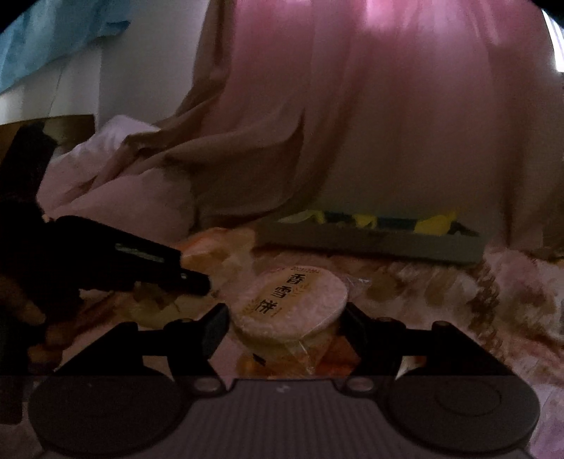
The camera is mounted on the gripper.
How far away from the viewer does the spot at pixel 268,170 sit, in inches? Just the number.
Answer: 20.8
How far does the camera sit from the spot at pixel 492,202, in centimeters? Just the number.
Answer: 52.4
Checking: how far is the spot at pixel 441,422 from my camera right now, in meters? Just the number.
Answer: 0.037
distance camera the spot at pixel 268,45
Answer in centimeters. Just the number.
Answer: 54.5
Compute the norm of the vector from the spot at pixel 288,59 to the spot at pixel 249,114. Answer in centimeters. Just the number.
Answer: 17.8
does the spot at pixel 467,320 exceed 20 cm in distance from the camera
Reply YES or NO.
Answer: YES
